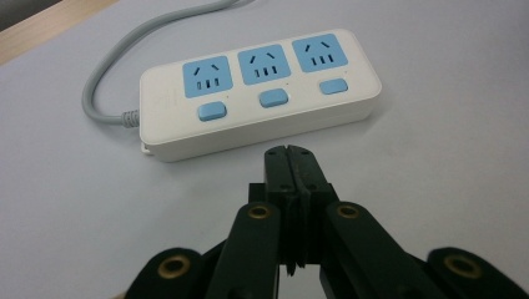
Is the breadth of the strip smaller than 35 millimetres? -> nope
Tell me how long the strip is, end to end. Answer in millimetres. -> 166 millimetres
distance camera the strip
Answer in millimetres. -> 188 millimetres
